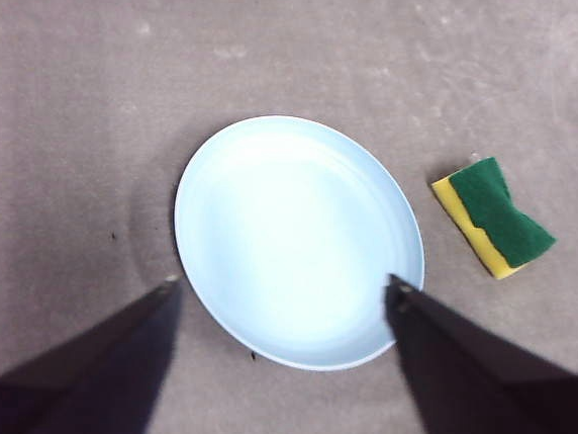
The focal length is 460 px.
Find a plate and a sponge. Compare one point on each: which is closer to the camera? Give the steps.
Plate: pixel (295, 227), depth: about 36.6 cm
Sponge: pixel (506, 240), depth: about 41.4 cm
Depths: 36.6 < 41.4
Closer to the camera: plate
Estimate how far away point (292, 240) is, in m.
0.36
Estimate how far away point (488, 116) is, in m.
0.54
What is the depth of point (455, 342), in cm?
9.1
